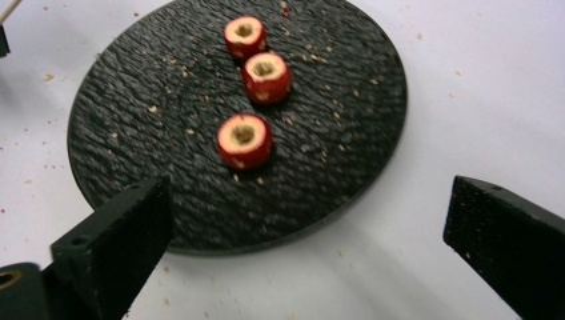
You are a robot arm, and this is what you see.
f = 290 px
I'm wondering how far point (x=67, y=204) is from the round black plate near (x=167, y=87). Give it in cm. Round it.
Estimated: 10 cm.
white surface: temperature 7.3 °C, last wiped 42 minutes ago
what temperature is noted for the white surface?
7.3 °c
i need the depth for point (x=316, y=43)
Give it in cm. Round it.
Maybe 20 cm.
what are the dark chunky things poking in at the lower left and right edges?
they look like the fingers of the gripper.
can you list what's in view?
there's a round black plate with three small red hollowed pieces and crumbs on it, a pale surface underneath, two black gripper fingers, and part of a thin stick at the top left.
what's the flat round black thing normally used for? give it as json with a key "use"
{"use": "serving food"}
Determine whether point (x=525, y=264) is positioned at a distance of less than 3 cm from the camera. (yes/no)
No.
